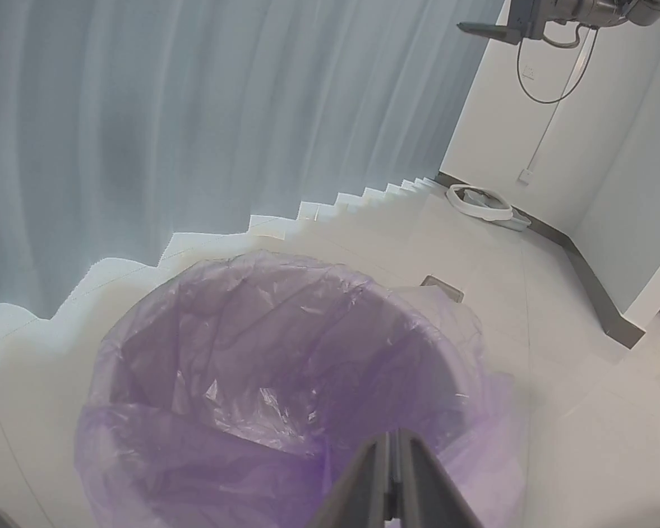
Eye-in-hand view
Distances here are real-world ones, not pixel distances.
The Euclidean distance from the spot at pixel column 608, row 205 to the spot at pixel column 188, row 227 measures 75 in.
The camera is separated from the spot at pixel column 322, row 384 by 12 in.
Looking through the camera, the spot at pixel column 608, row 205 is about 45 in away.
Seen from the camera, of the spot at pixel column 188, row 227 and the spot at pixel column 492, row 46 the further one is the spot at pixel column 492, row 46.
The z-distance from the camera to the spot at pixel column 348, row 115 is 33 in.
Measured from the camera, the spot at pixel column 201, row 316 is 9 in away.
